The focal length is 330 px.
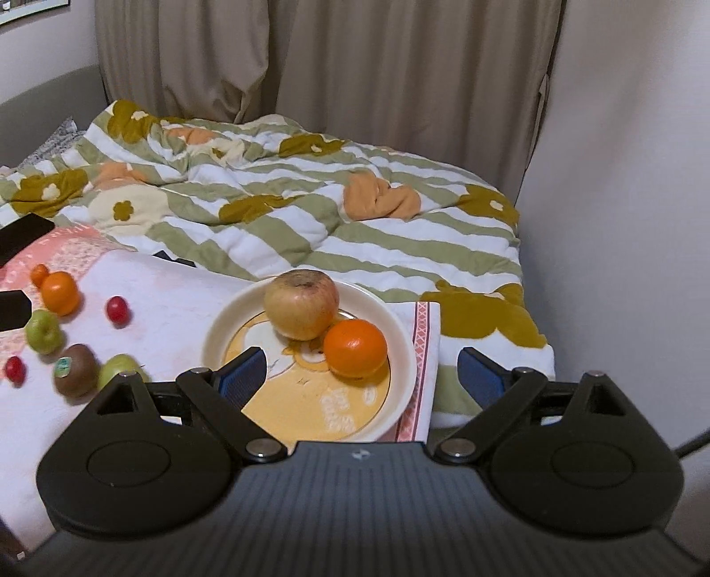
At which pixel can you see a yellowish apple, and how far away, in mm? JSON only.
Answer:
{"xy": [301, 309], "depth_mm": 294}

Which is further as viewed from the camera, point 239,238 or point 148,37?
point 148,37

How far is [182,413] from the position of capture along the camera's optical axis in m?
0.08

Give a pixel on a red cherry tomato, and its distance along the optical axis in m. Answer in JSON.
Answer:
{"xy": [118, 309], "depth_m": 0.300}

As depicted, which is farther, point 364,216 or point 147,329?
point 364,216

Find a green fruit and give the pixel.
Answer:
(118,368)

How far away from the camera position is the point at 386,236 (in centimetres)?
81.3

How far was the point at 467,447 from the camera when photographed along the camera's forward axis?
0.06 m

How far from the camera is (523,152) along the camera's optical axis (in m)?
1.12

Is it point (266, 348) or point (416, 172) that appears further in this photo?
point (416, 172)

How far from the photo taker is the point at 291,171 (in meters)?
0.98

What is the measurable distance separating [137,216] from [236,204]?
0.29 m

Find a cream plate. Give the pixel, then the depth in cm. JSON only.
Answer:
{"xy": [399, 337], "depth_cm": 31.9}

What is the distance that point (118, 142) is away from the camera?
0.91 metres

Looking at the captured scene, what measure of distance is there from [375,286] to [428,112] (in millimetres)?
954

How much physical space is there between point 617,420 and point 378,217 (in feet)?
2.75

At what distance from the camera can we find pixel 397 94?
1.18 meters

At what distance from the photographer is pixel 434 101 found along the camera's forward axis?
3.899 ft

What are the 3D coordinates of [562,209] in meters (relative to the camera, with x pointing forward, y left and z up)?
(0.837, -0.600, 0.187)

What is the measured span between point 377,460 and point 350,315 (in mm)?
305

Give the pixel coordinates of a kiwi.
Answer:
[75, 369]

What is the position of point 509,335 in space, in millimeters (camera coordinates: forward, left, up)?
(475, -234, -97)
